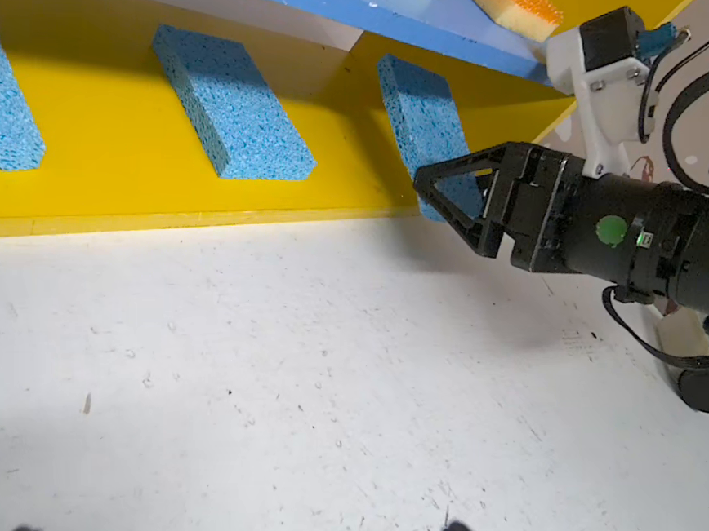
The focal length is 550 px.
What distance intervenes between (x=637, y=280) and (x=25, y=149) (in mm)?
319

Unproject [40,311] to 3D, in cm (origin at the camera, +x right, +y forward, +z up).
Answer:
(-13.2, 21.2, -1.8)

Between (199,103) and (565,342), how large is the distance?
0.358 m

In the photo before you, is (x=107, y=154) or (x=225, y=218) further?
(x=225, y=218)

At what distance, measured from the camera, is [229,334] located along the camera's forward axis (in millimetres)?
274

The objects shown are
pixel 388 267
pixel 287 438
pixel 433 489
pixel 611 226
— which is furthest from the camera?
pixel 388 267

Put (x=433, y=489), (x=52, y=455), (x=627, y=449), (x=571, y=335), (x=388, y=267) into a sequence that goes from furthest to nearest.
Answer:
(x=571, y=335) → (x=627, y=449) → (x=388, y=267) → (x=433, y=489) → (x=52, y=455)

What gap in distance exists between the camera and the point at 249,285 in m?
0.304

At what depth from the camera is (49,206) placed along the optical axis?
0.229m

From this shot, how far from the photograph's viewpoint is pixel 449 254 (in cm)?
47.7

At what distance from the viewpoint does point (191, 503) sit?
21.3 centimetres

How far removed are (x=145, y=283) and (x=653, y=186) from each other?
27.6 cm

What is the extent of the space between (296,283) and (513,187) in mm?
136

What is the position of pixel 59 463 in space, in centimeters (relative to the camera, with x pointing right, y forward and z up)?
(-10.7, 18.6, -6.8)

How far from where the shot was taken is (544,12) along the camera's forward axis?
395 mm

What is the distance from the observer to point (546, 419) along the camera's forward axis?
1.381ft

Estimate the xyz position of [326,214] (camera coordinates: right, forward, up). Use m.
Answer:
(-0.022, 0.383, 0.033)

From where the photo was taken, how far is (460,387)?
37.7cm

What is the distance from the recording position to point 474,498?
1.066 ft

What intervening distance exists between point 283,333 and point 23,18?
0.231 m

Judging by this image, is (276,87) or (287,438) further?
(276,87)

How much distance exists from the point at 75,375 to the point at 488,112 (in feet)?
1.342

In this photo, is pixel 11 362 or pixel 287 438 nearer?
pixel 11 362
